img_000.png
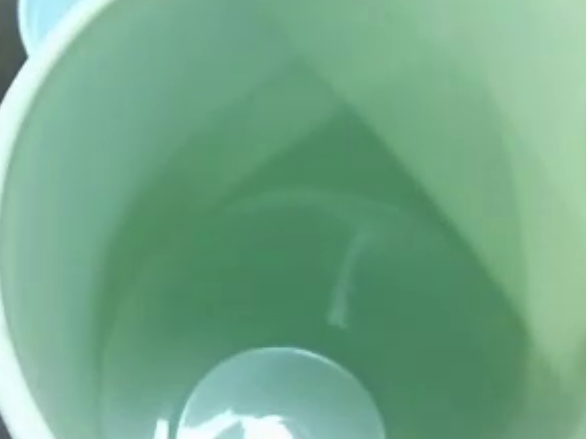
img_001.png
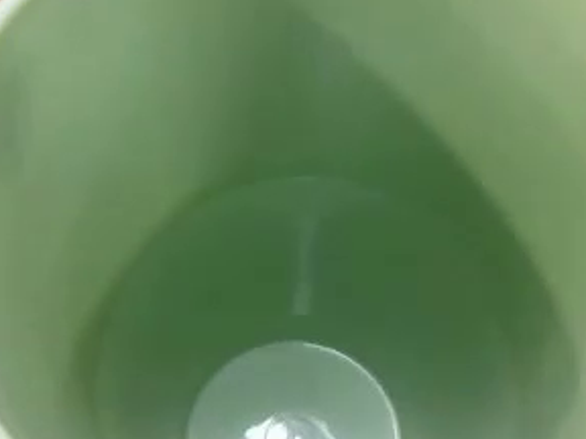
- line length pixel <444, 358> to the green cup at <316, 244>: 3.8 centimeters
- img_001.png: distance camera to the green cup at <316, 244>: 16.3 centimeters
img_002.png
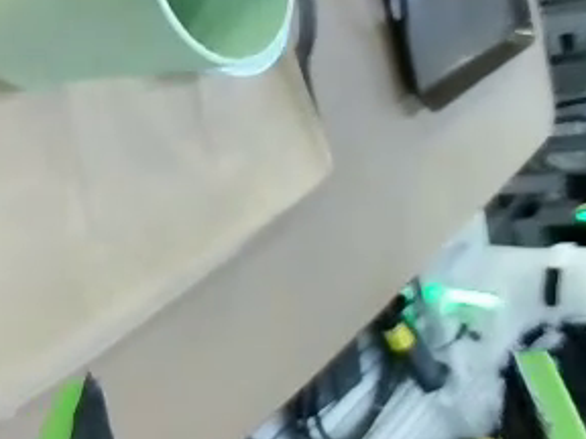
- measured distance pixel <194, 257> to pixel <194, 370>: 8.8 centimeters
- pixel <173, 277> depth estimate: 46.2 centimeters
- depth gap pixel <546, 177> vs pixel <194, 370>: 228.5 centimeters
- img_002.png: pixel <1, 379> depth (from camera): 36.4 centimeters
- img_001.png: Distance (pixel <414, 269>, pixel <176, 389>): 6.2 centimeters
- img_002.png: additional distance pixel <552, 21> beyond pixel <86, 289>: 196.1 centimeters
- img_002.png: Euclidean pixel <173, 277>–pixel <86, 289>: 6.7 centimeters
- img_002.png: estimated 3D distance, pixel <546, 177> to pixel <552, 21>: 67.0 centimeters
